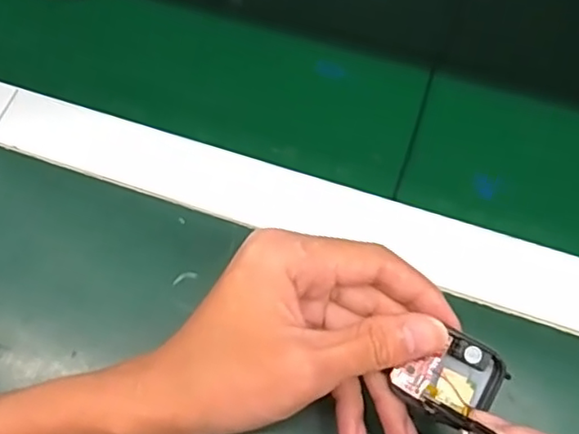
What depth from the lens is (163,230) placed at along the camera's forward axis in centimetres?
33.6

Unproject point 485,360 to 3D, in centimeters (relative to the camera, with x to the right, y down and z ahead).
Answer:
(8.4, 6.1, 26.8)

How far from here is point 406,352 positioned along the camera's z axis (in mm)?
255

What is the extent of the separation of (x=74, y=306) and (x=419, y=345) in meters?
0.18

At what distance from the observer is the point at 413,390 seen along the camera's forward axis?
26.0cm

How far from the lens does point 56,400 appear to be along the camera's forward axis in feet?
0.81

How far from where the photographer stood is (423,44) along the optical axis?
1.20 metres

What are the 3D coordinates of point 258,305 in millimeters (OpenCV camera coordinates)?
(-14, 36, 249)

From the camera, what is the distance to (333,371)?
0.24 m

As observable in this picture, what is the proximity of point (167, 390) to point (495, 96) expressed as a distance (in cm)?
25.2

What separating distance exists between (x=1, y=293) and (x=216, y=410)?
0.515 ft

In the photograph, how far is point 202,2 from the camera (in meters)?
0.86

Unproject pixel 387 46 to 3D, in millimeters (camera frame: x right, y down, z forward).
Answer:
(191, -339, 1197)

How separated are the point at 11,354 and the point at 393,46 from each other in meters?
1.03

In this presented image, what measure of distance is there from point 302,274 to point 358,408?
0.07 meters

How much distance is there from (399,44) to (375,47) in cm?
5.0

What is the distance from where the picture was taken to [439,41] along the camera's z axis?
1.20 metres

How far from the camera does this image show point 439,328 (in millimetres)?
251
